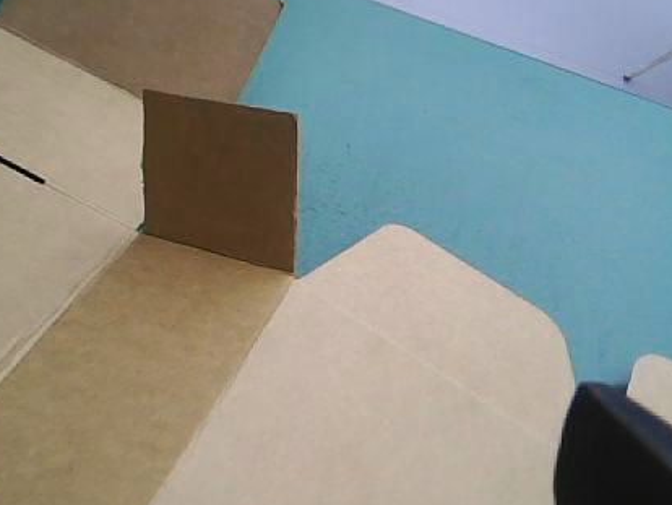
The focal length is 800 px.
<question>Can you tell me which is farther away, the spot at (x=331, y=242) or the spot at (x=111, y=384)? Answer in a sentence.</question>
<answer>The spot at (x=331, y=242) is the farther one.</answer>
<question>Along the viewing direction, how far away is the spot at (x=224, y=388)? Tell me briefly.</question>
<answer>Maybe 39.2 cm.</answer>
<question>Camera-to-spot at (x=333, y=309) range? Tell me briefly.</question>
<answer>44.9 cm.</answer>
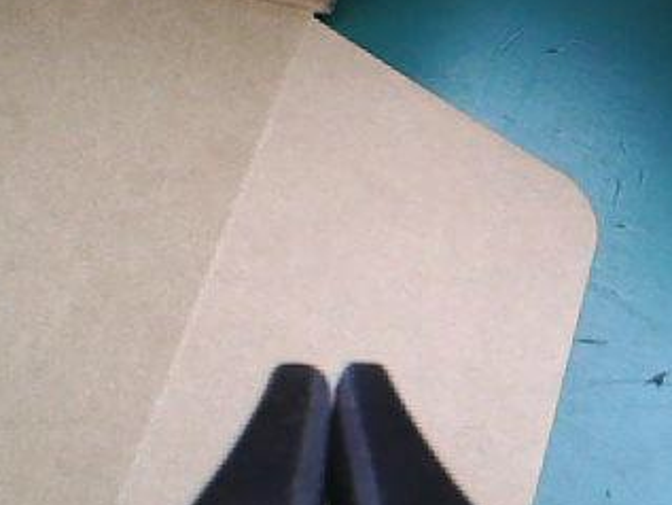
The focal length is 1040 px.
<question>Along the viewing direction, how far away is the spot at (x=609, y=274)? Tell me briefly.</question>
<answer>Maybe 28.7 cm.</answer>
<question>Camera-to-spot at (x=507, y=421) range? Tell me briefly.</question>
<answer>27.3 cm.</answer>
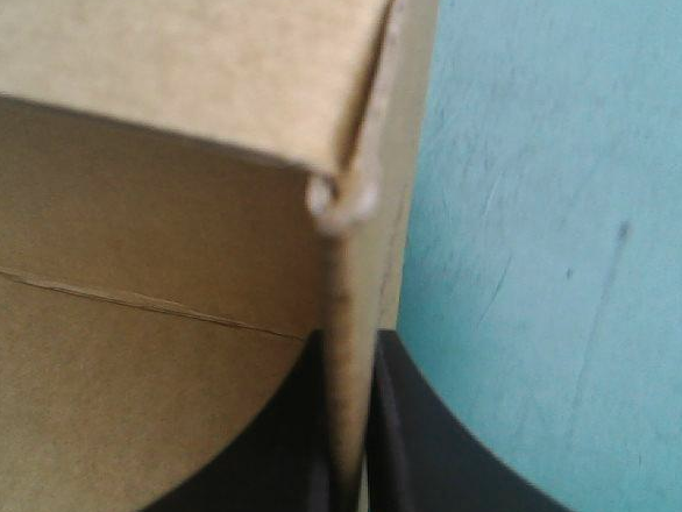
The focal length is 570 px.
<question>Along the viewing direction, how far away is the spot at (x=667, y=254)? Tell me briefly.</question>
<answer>Maybe 30.8 cm.</answer>
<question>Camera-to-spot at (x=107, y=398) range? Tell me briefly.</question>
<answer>23.2 cm.</answer>
